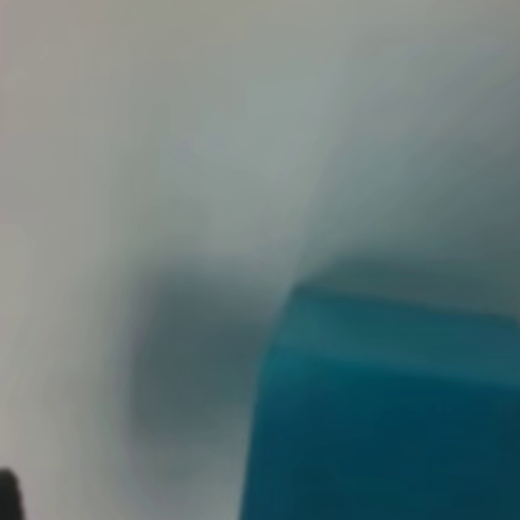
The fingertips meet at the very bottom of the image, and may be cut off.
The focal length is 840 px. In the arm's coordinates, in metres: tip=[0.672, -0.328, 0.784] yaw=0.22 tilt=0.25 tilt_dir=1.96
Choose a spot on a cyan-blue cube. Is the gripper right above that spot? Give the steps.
Cyan-blue cube: pixel (393, 461)
Going straight down, the gripper lands at: (366, 513)
Offset right in the image: about 0.003 m
Offset up in the image: about 0.010 m
Image right, in the arm's axes = (cos(yaw), sin(yaw)) = (cos(0.22), sin(0.22)) = (0.976, 0.218)
Image up, in the arm's axes = (-sin(yaw), cos(yaw)) = (-0.218, 0.976)
Move = offset right * image right + offset up * image up = 0.003 * (0.976, 0.218) + 0.010 * (-0.218, 0.976) = (0.001, 0.010) m
Goal = tip + move = (0.672, -0.328) + (0.001, 0.010) = (0.673, -0.318) m
Distance to move = sqrt(0.001^2 + 0.010^2) = 0.010 m
Lined up (within 0.02 m)? 0.010 < 0.02, so yes
